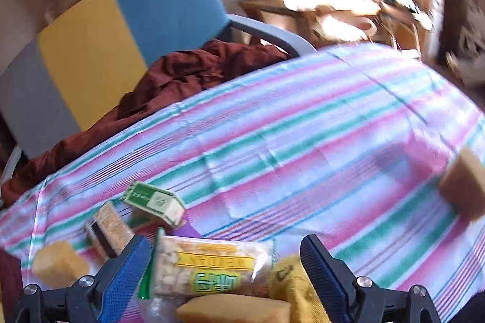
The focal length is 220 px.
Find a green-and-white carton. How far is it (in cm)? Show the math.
Location: (155, 201)
Edge pixels: (148, 213), (162, 189)
Span in pixels = √((162 - 148)² + (213 - 189)²) = 28 px
Real span ≈ 2.9 cm
Distance = focal length × real span / span in pixels = 220 × 2.9 / 28 = 22.8 cm
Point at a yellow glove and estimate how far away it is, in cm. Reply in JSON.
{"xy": [308, 311], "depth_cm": 11.1}
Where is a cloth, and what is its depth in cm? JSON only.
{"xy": [300, 126], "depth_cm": 27.4}
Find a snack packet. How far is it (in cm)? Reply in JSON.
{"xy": [212, 270], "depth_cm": 15.4}
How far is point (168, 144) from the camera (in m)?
0.316
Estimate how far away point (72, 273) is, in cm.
17.9
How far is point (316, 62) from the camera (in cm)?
36.6
